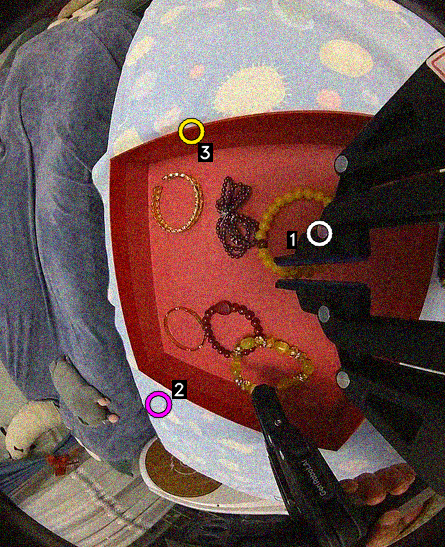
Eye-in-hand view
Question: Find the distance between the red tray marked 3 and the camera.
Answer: 11.5 cm

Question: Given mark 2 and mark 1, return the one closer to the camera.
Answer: mark 1

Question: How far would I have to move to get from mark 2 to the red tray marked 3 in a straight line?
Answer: 43.5 cm

